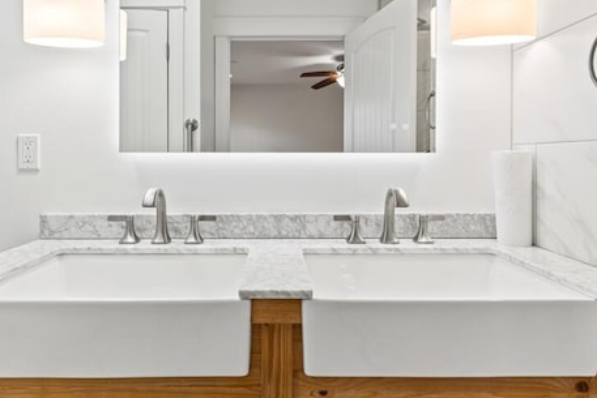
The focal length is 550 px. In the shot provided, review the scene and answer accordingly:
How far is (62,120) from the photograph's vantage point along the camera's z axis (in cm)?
158

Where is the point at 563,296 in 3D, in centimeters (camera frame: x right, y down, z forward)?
(49, 18, 104)

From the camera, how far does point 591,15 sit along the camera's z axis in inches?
47.9

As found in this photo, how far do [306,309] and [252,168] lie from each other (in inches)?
28.4

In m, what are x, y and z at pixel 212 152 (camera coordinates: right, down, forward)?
(-0.26, -0.14, 1.62)

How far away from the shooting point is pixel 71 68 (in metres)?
1.58

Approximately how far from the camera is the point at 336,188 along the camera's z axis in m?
1.65

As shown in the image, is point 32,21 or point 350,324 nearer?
point 350,324

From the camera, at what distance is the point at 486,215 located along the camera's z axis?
5.36 ft

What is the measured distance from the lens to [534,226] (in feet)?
4.95

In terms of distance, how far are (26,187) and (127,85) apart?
1.40 ft

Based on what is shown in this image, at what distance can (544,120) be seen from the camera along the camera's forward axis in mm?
1434

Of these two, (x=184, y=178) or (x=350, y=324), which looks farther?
(x=184, y=178)

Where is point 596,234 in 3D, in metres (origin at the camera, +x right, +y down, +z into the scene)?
(0.65, 0.08, 1.22)

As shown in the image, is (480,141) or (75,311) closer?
(75,311)

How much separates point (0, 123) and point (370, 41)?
1.12 m

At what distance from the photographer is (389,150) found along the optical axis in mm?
1637

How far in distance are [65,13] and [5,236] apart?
0.68m

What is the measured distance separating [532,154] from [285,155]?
26.8 inches

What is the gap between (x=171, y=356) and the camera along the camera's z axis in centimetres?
98

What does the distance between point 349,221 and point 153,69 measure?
734 millimetres
